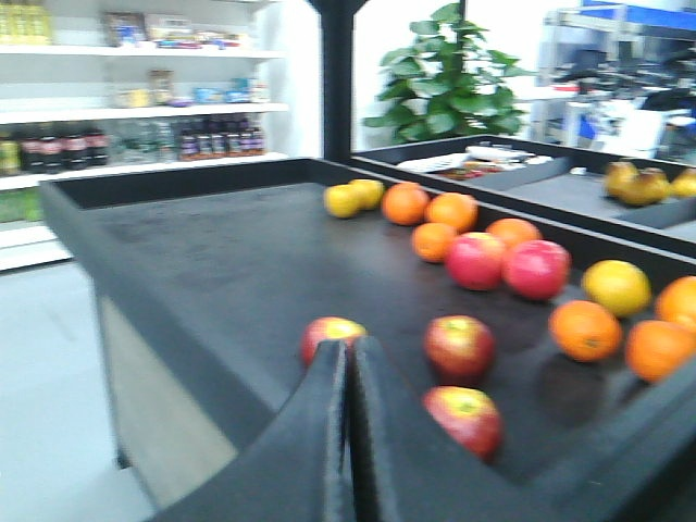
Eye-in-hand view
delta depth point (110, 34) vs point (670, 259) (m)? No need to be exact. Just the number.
1.9

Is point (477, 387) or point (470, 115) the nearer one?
point (477, 387)

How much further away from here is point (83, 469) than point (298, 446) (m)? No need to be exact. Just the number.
1.3

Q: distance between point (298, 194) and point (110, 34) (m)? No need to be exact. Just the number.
2.0

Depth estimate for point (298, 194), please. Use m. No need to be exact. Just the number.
1.4

